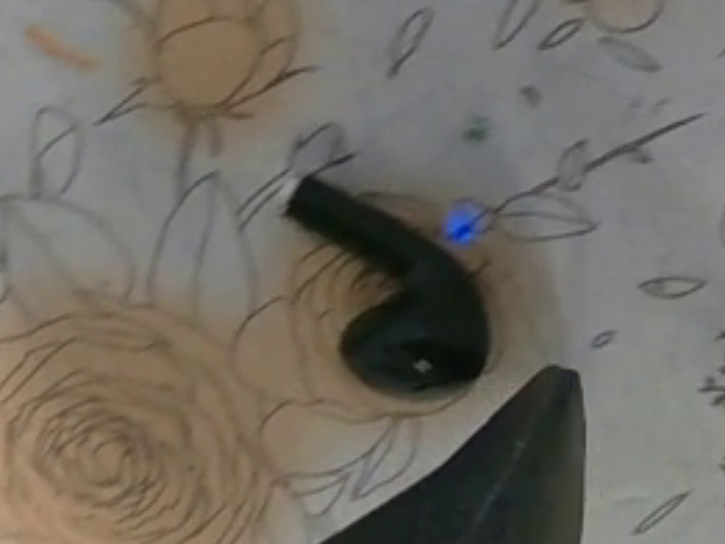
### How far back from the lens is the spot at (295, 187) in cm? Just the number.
15.1

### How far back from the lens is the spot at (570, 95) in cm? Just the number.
14.2

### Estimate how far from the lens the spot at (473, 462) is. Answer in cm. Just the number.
11.1

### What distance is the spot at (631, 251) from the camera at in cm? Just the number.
14.6

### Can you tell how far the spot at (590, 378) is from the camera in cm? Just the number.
15.2

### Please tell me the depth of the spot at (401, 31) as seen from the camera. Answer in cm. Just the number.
14.3

